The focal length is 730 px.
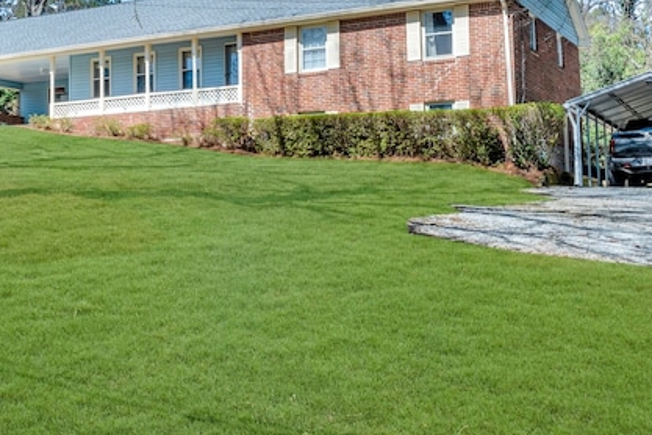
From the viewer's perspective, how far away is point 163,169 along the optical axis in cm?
1379

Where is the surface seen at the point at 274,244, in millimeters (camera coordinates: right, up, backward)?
(-593, -315, -8365)

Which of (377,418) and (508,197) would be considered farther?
(508,197)

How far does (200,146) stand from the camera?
1973 cm

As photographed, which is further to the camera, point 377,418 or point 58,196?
point 58,196

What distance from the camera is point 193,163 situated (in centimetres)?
1518

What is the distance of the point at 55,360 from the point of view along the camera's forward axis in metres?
5.02

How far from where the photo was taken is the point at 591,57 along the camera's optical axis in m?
38.2

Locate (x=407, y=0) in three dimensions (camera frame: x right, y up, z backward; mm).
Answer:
(2181, 5862, -20451)

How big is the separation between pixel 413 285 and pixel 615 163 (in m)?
11.3

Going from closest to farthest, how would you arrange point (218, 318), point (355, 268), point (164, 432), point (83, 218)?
point (164, 432) < point (218, 318) < point (355, 268) < point (83, 218)

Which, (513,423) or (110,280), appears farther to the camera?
(110,280)

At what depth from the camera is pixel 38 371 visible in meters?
4.85

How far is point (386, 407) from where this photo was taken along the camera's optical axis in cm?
453

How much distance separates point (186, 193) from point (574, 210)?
579cm

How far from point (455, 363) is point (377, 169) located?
9.99m

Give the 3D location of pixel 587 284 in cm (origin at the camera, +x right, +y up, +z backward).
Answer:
(251, -65, -723)

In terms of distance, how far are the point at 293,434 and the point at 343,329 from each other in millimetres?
1685

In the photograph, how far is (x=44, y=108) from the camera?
102 ft

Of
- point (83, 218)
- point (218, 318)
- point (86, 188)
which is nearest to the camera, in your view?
point (218, 318)

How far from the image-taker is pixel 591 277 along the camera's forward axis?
24.5 ft

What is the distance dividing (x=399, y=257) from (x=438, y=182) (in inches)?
234

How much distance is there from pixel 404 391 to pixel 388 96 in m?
16.8
